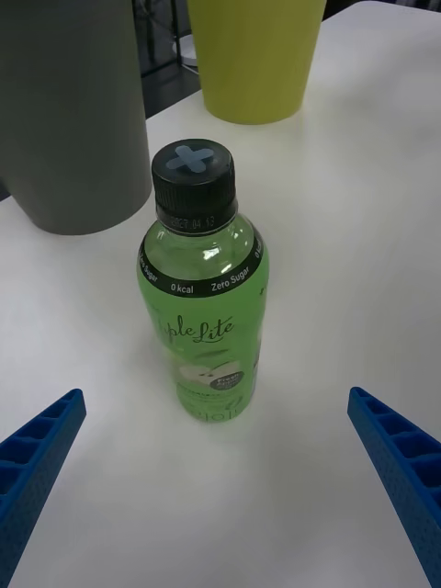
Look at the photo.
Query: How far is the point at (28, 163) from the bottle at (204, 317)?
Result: 274 mm
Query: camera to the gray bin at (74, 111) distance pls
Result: 300 mm
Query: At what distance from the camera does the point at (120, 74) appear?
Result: 311 mm
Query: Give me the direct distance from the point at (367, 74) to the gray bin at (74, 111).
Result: 532 mm
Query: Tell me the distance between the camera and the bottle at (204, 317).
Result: 155 mm
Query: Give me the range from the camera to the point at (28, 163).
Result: 328 mm
